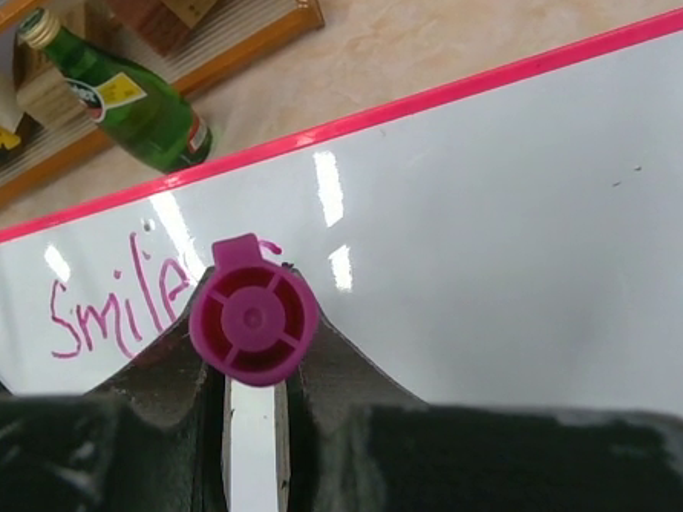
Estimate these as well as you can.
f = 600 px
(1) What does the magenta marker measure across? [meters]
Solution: Approximately 0.016 metres.
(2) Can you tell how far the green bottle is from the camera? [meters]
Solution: Approximately 0.473 metres.
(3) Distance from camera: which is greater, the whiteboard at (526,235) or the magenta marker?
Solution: The whiteboard.
